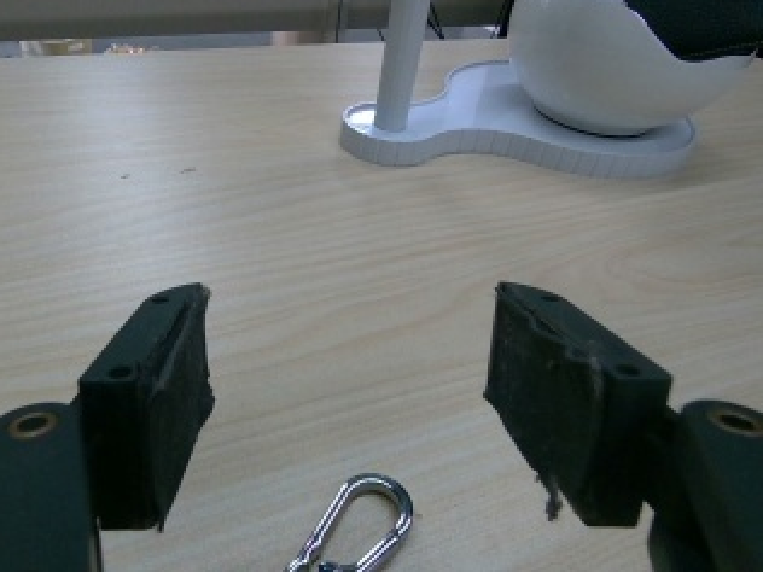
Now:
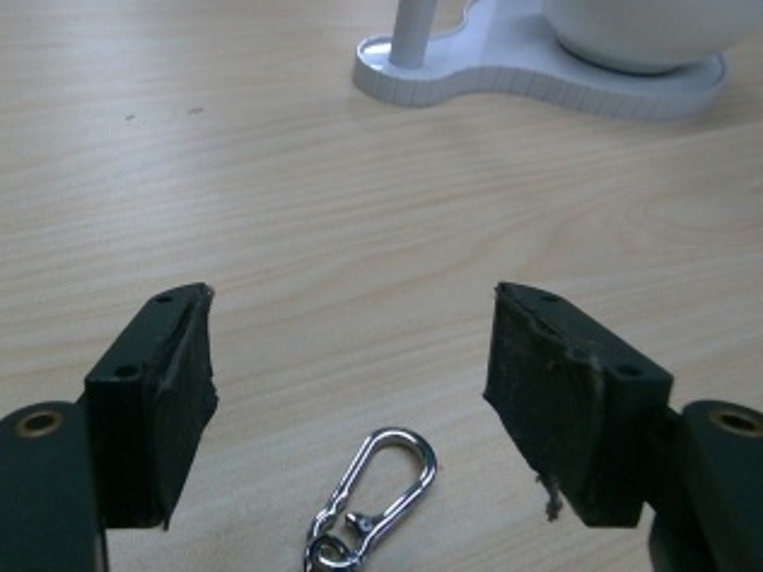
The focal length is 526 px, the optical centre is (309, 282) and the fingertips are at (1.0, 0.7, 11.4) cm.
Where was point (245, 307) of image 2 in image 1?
[226, 355]
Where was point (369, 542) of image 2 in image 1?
out of view
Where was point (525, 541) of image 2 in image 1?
out of view
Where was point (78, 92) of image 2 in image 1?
[77, 154]
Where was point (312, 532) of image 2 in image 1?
out of view
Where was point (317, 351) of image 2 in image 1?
[296, 397]
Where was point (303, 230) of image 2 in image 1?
[287, 281]
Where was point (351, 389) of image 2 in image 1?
[329, 436]
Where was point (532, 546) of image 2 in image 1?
out of view
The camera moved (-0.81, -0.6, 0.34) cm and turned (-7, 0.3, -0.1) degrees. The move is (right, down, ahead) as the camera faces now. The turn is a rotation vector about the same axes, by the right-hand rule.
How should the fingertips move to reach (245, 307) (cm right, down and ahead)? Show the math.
In image 1: (226, 355)
Lens distortion: small
Corrected for the turn = (226, 355) rotated by (7, -0.3, 0.1) degrees = (224, 290)
Shift in x = 224 − 245 = -21 px
Pixels from centre = 224 − 309 = -85 px
Depth = (focal length × move right − pixels from centre × move ahead) / shift = (526 × (-0.81) − (-85) × 0.34) / (-21) = (-426.06 − (-28.9)) / (-21) = -397.16 / (-21) = 18.9 cm
Right of the camera = (x − centre x) × depth / focal length = (245 − 309) × 18.9 / 526 = -2.3 cm
Down from the camera = (y − centre y) × depth / focal length = (307 − 282) × 18.9 / 526 = 0.9 cm
Offset = (right, down, depth) − fingertips = (-2.3, 0.9, 18.9) − (1.0, 0.7, 11.4) = (-3.3, 0.2, 7.5) cm
Between the fingers? no
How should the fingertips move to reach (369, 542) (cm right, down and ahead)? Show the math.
In image 1: out of view, so can't triangulate
Depth by eye ≈ 13.8 cm
Right of the camera = (x − centre x) × depth / focal length = (369 − 309) × 13.8 / 526 = 1.6 cm
Down from the camera = (y − centre y) × depth / focal length = (542 − 282) × 13.8 / 526 = 6.8 cm
Offset = (right, down, depth) − fingertips = (1.6, 6.8, 13.8) − (1.0, 0.7, 11.4) = (0.6, 6.1, 2.4) cm
Between the fingers? no
